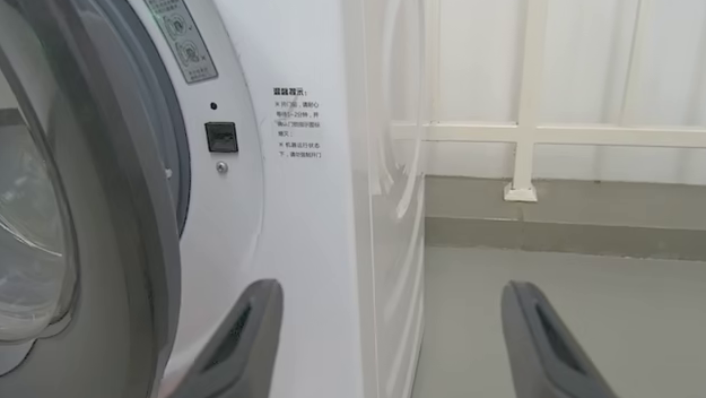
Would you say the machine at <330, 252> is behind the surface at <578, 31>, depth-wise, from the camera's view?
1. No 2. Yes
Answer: 1.
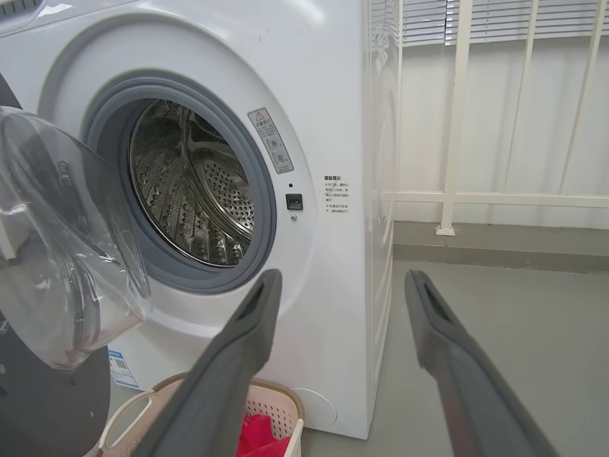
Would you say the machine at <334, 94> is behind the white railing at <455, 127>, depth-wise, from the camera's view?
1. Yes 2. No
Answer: 2.
